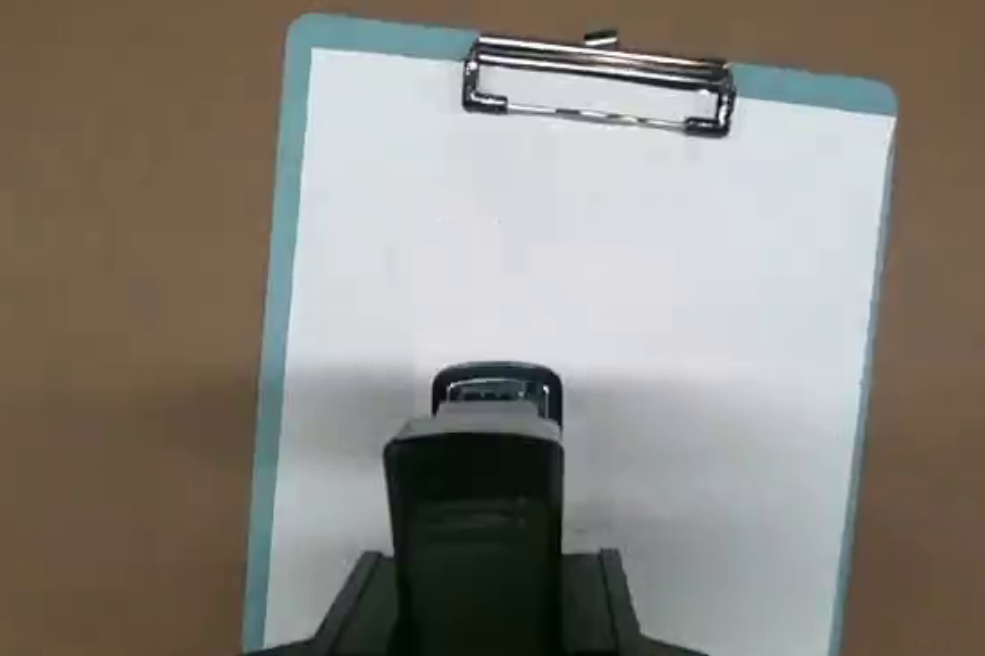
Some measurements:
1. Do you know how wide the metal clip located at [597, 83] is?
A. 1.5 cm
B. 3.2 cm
B
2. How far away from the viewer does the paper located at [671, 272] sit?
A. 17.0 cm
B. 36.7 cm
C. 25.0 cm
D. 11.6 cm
C
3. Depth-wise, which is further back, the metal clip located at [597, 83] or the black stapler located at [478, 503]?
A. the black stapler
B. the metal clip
B
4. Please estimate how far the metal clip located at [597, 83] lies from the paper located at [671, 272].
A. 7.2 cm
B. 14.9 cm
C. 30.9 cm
A
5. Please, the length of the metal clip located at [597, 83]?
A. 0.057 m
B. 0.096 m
B
